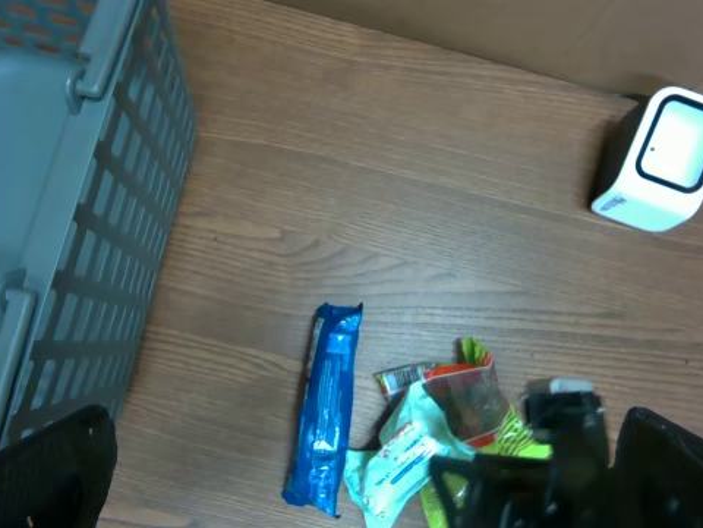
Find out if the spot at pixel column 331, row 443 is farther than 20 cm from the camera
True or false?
True.

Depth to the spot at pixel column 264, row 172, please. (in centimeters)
50.5 cm.

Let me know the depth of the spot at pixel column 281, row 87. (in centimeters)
52.4 cm.

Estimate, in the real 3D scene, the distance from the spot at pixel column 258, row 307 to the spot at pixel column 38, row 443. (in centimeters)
40.6 cm.

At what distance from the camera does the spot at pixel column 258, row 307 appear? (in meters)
0.479 m.

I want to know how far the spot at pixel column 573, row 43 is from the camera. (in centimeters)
50.4 cm.

